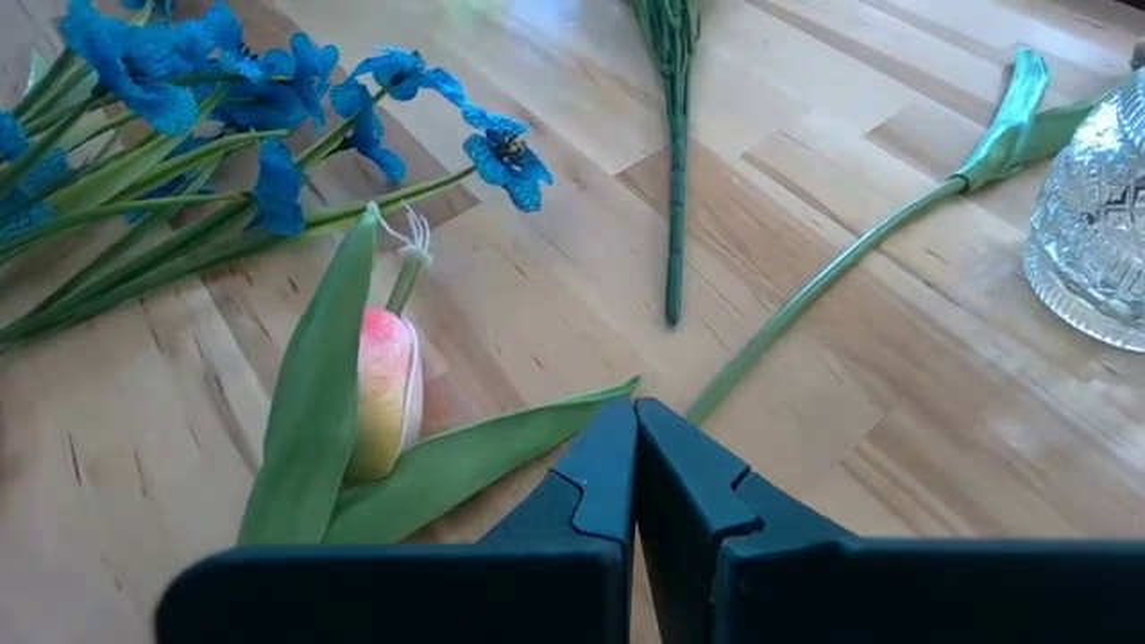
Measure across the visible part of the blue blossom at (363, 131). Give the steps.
Physical size ≈ 3.3 cm
Endpoints: (341, 85), (387, 178)
Size in the image = √((387 - 341)² + (178 - 85)²) = 104 px
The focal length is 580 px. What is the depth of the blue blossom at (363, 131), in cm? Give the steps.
Depth = focal length · physical size / size in the image = 580 · 3.3 / 104 = 18.4 cm
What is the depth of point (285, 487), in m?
0.11
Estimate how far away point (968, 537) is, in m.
0.14
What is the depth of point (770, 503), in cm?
6.7
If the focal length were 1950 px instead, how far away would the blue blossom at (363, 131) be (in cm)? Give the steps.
Depth = focal length · physical size / size in the image = 1950 · 3.3 / 104 = 61.9 cm
